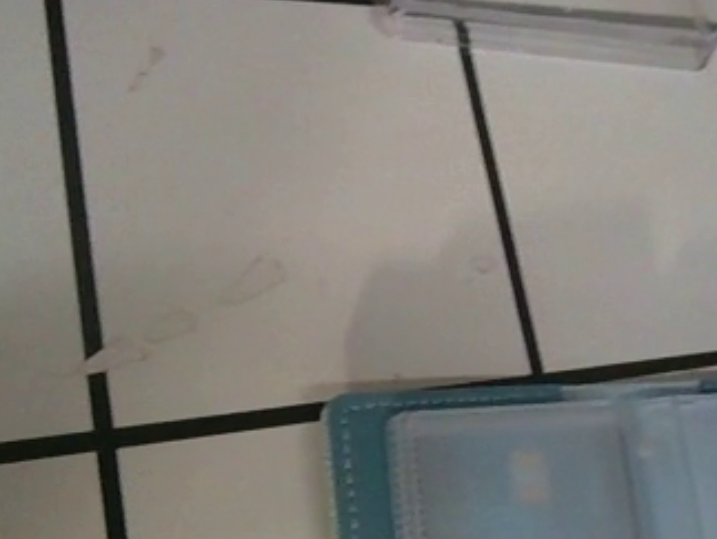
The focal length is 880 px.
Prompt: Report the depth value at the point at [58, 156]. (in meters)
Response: Roughly 0.179 meters.

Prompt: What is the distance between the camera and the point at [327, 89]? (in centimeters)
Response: 20.8 centimeters.

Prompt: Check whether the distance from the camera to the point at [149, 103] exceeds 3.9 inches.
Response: Yes

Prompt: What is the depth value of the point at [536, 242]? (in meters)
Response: Its depth is about 0.218 meters.

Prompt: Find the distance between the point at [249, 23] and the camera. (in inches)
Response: That's 8.1 inches.

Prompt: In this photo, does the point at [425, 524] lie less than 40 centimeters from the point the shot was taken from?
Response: Yes

